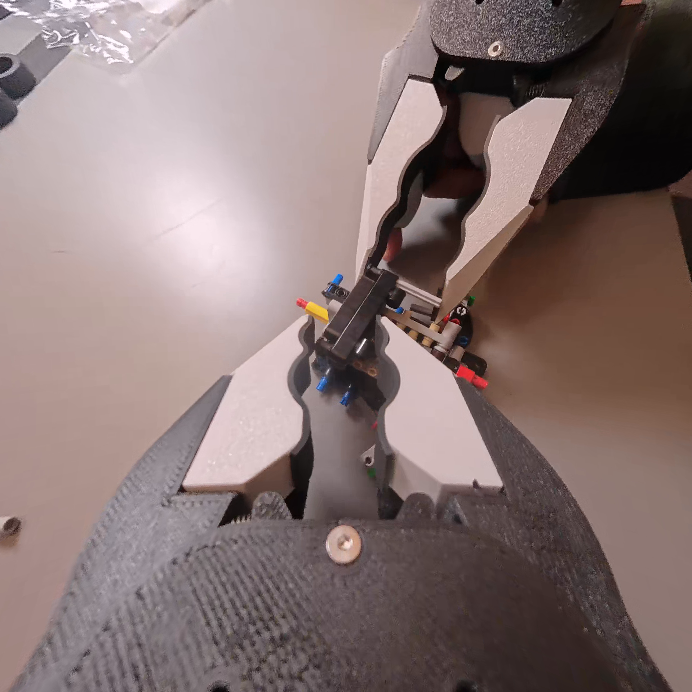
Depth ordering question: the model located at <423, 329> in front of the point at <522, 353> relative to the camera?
Yes
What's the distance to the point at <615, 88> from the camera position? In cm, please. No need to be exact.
11
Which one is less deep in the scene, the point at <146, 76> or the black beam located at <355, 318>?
black beam located at <355, 318>
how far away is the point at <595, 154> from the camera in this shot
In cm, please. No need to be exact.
22
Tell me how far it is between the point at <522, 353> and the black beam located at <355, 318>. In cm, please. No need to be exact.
12
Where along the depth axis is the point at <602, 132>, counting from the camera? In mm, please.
218
